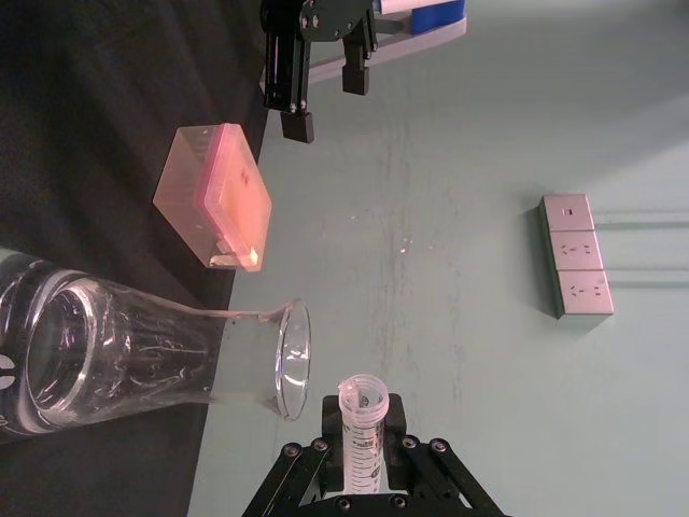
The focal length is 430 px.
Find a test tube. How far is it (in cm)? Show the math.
Location: (363, 430)
Opposite edges: (342, 433), (383, 433)
Size in pixels = 383 - 342 = 41 px
Physical size: about 1.4 cm
Depth = focal length * physical size / size in pixels = 430 * 1.4 / 41 = 14.7 cm
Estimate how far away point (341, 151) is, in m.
0.96
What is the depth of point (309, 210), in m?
0.91
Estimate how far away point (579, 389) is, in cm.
70.1
